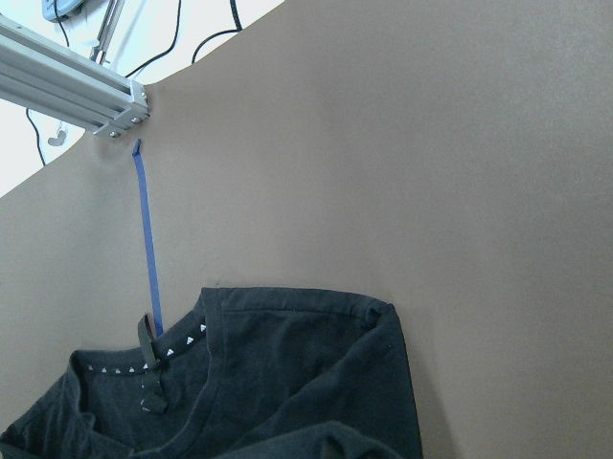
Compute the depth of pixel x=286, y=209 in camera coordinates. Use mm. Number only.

346

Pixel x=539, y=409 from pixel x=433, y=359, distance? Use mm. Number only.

61

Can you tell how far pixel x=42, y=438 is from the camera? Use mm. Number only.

454

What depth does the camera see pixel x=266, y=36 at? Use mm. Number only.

385

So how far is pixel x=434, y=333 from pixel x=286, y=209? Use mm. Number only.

143

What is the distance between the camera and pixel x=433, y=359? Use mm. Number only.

272

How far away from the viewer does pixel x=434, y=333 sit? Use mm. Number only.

274

